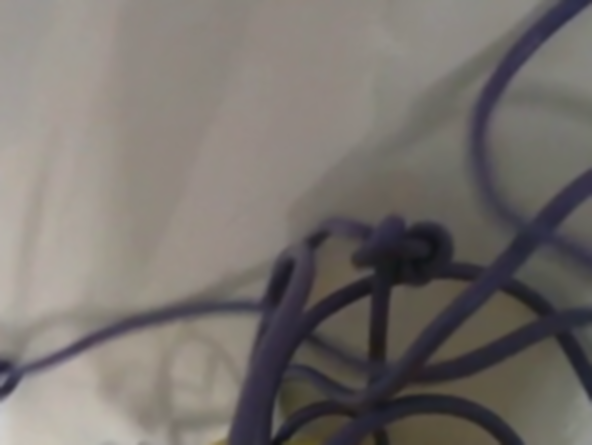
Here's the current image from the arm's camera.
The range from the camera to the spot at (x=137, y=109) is 8.7 centimeters.
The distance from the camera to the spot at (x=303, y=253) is 8.7 centimeters.
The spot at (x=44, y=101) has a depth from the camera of 9.1 centimeters.
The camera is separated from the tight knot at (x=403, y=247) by 8.2 centimeters.
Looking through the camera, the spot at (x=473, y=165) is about 7.7 centimeters away.
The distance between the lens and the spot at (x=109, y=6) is 8.3 centimeters.
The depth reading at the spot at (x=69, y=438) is 11.5 centimeters.
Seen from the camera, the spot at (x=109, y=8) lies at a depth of 8.3 centimeters.
